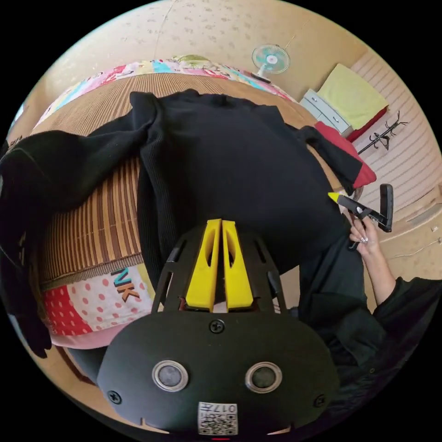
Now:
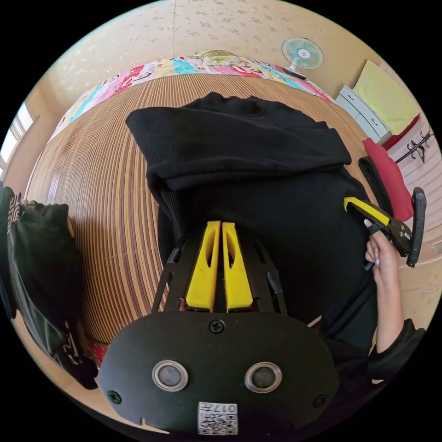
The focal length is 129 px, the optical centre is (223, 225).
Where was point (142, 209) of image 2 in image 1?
hidden
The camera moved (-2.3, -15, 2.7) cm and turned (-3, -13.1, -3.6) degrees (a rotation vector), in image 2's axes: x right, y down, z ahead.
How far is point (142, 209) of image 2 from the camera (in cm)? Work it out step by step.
Match in image 1: hidden, so can't triangulate
Depth by eye: about 20.6 cm
